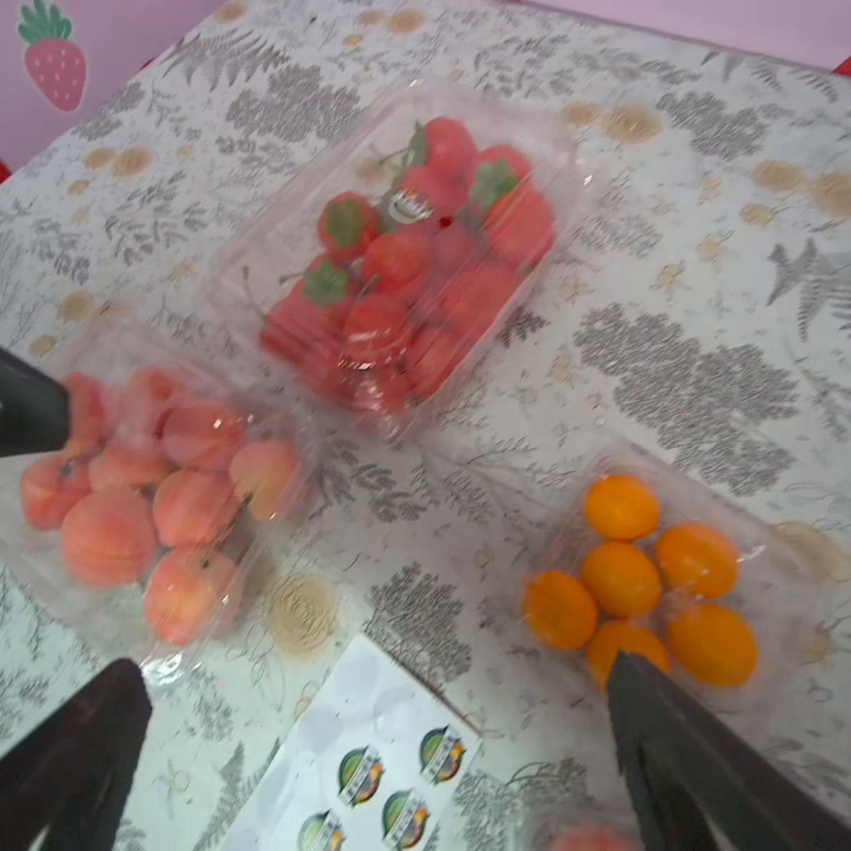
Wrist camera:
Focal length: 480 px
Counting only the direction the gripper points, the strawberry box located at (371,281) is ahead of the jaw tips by 8 inches.
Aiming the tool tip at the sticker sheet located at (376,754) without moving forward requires 0 inches to the left and 6 inches down.
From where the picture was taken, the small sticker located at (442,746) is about 9 inches away.
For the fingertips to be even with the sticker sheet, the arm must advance 3 inches.
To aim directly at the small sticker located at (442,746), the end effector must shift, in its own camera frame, down.
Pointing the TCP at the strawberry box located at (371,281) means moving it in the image up.
